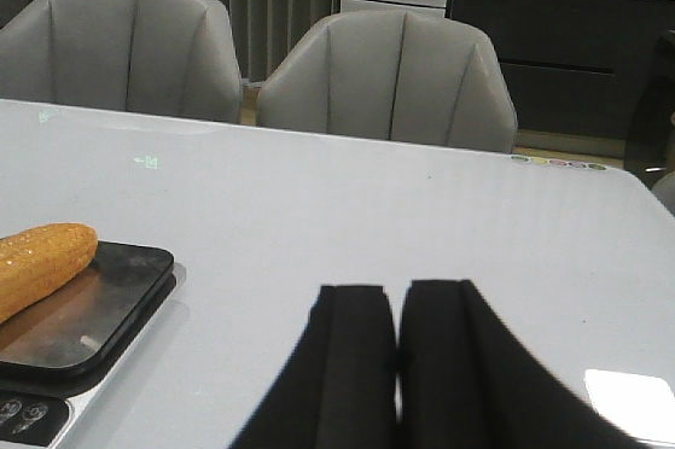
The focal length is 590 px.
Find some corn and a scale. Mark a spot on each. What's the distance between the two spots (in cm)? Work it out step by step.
Corn: at (40, 262), depth ≈ 37.5 cm
Scale: at (73, 324), depth ≈ 36.6 cm
Difference in the image plane ≈ 4.4 cm
Depth difference = 37.5 - 36.6 = 0.9 cm
Distance = √(difference in the image plane² + depth difference²) = √(4.4² + 0.9²) = 4.5 cm
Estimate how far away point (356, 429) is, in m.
0.075
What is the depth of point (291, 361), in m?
0.089
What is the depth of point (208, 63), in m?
1.115
